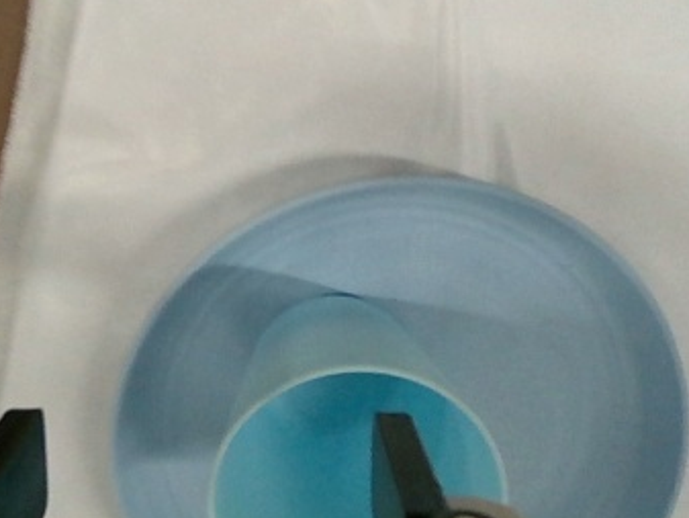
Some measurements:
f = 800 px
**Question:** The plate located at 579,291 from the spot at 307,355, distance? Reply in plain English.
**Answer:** I'd say 11.4 cm.

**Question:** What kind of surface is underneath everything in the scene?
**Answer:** A white cloth

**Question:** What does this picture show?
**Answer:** A light blue cup sits on a blue plate on a white cloth, with dark gripper fingers visible near the bottom of the view.

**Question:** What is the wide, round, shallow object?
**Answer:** A plate

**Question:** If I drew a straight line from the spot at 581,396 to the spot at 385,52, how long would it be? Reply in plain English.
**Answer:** Around 14.2 cm, point to point.

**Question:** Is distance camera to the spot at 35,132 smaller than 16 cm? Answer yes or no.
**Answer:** no

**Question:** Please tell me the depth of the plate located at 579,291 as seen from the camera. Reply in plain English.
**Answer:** I'd say 28.8 cm.

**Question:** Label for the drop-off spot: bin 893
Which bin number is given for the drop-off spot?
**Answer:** The drop-off spot is bin 893.

